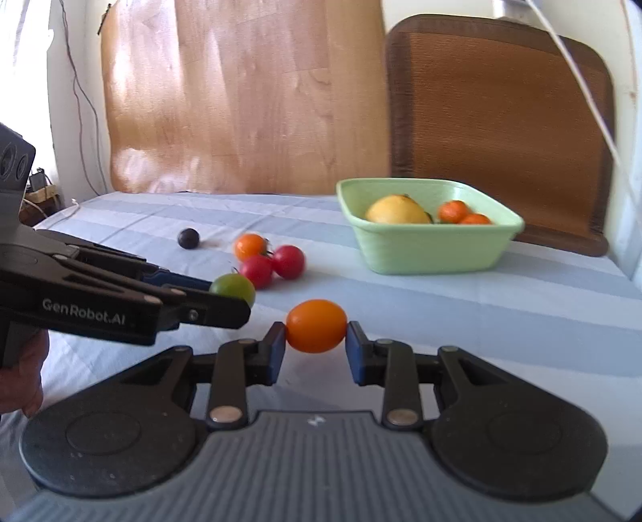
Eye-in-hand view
Prompt: what depth is the yellow fruit seen at (395, 211) at
A: 25.1 cm
B: 113.9 cm
C: 11.8 cm
D: 53.5 cm
Response: A: 25.1 cm

Prompt: Say the depth of the striped tablecloth seen at (482, 313).
A: 54.9 cm
B: 33.4 cm
C: 20.3 cm
Response: C: 20.3 cm

Prompt: Tell me how far into the scene the orange tomato seen at (316, 327) sits, measured from the camera.
A: 13.5 cm
B: 7.4 cm
Response: A: 13.5 cm

Prompt: In this image, is the dark plum seen at (187, 238) over 13 cm away from the camera?
A: Yes
B: No
Response: A: Yes

Prompt: Depth check: is the spot at pixel (398, 88) in front of the spot at pixel (549, 294) from the camera's point of view?
A: No
B: Yes
Response: A: No

Prompt: At what distance from the camera does the pale green tub seen at (432, 248) appear?
A: 8.5 cm
B: 14.2 cm
C: 39.6 cm
D: 23.7 cm
Response: D: 23.7 cm

Prompt: Tell me how far it is between the spot at pixel (549, 294) and the striped tablecloth seen at (482, 313).
A: 18.5 cm
B: 8.8 cm
C: 39.1 cm
D: 82.5 cm
Response: B: 8.8 cm

